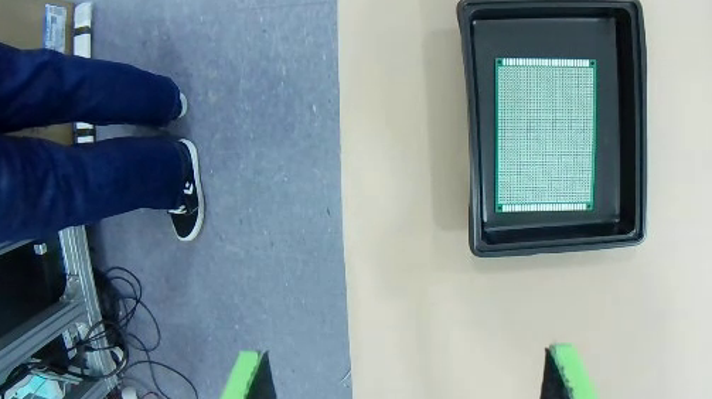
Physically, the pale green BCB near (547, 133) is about 0.120 m in length.
